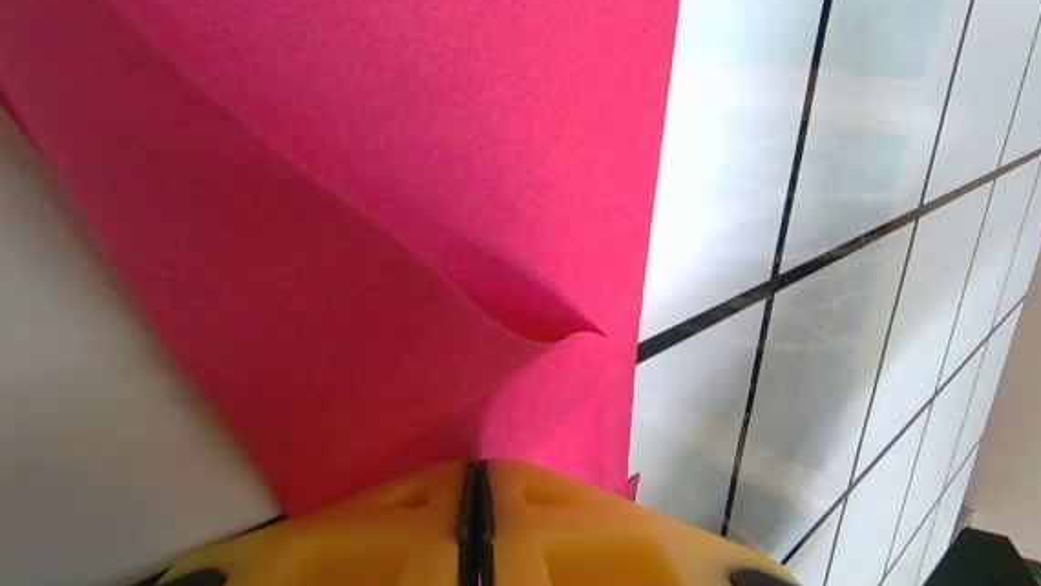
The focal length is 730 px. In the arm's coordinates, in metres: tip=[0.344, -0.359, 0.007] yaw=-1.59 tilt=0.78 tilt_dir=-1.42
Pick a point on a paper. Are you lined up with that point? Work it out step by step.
Paper: at (347, 121)
Going straight down, the gripper lands at: (473, 488)
Gap right in the picture ≈ -0.016 m
Gap up in the picture ≈ 0.051 m
Picture right, in the arm's axes = (cos(yaw), sin(yaw)) = (cos(-1.59), sin(-1.59)) = (-0.019, -1.000)
Picture up, in the arm's axes = (-sin(yaw), cos(yaw)) = (1.000, -0.019)
Move = gap right × picture right + gap up × picture up = -0.016 × (-0.019, -1.000) + 0.051 × (1.000, -0.019) = (0.051, 0.015) m
New position = tip + move = (0.344, -0.359) + (0.051, 0.015) = (0.395, -0.344) m
Length of the move = √(0.051² + 0.015²) = 0.053 m
Lined up (within 0.02 m)? 0.053 ≥ 0.02, so no
